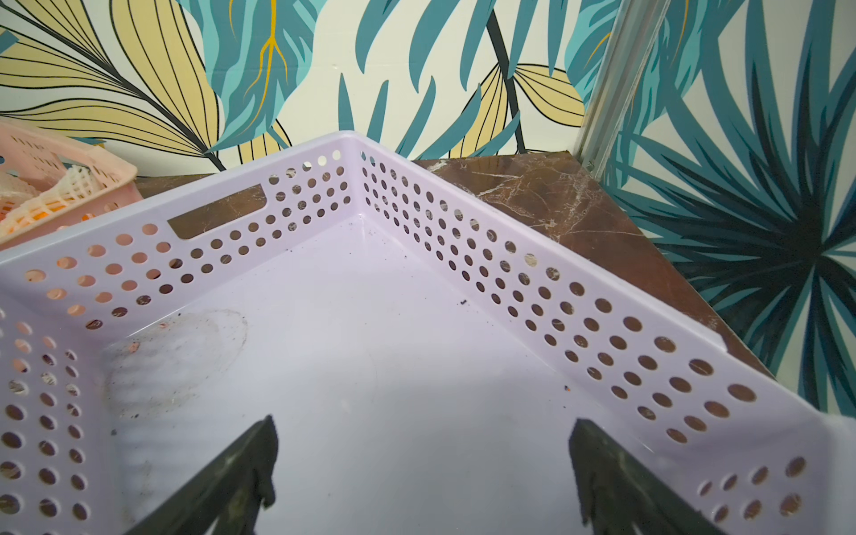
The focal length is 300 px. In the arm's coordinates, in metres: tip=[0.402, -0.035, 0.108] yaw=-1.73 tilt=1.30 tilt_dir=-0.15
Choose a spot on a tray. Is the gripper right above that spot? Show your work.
Tray: at (426, 368)
Going straight down, the gripper lands at: (422, 508)
Gap right in the image ≈ 0.002 m
Gap up in the image ≈ 0.072 m
Image right, in the arm's axes = (cos(yaw), sin(yaw)) = (cos(-1.73), sin(-1.73)) = (-0.159, -0.987)
Image up, in the arm's axes = (-sin(yaw), cos(yaw)) = (0.987, -0.159)
Move = gap right * image right + gap up * image up = 0.002 * (-0.159, -0.987) + 0.072 * (0.987, -0.159) = (0.071, -0.013) m
Goal = tip + move = (0.402, -0.035) + (0.071, -0.013) = (0.473, -0.048) m
Length of the move = sqrt(0.071^2 + (-0.013)^2) = 0.072 m
Lined up (within 0.02 m)? 0.072 >= 0.02, so no
